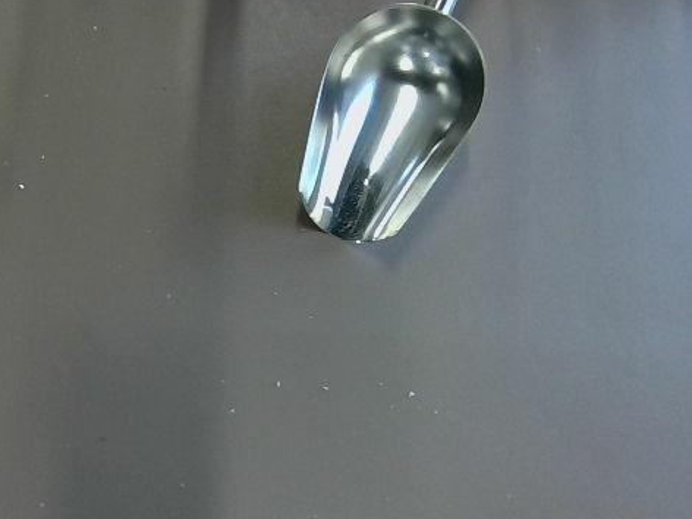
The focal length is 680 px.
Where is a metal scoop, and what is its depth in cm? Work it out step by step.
Pixel: (399, 97)
Edge pixels: (340, 38), (484, 79)
Span in the image = √((484 - 340)² + (79 - 38)²) = 150 px
Real span ≈ 9.0 cm
Distance = focal length × real span / span in the image = 680 × 9.0 / 150 = 40.8 cm
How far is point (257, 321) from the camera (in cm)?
42.0
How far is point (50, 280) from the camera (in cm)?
42.5
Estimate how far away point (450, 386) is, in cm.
41.2
